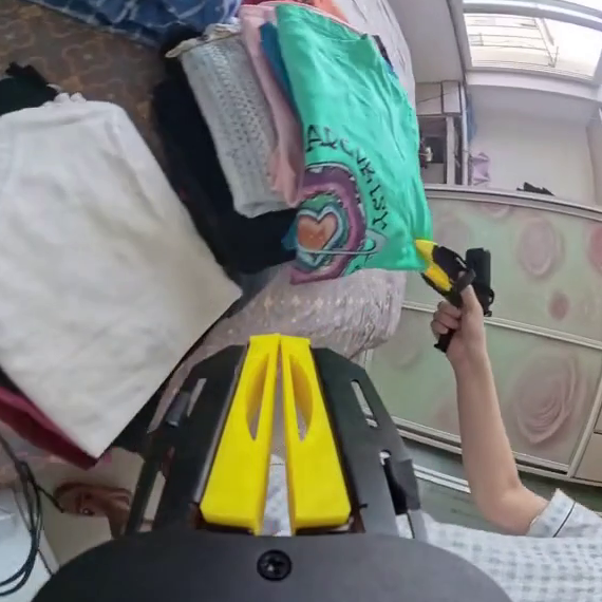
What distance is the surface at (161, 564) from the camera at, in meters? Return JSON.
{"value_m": 0.037}

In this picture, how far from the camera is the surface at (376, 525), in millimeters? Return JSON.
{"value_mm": 53}

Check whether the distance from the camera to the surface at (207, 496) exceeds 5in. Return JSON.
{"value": false}

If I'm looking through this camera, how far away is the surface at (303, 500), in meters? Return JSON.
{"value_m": 0.059}

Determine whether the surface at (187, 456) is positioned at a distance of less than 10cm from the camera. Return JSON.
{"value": true}

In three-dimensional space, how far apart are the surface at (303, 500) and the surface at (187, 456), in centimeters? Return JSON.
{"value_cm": 3.2}

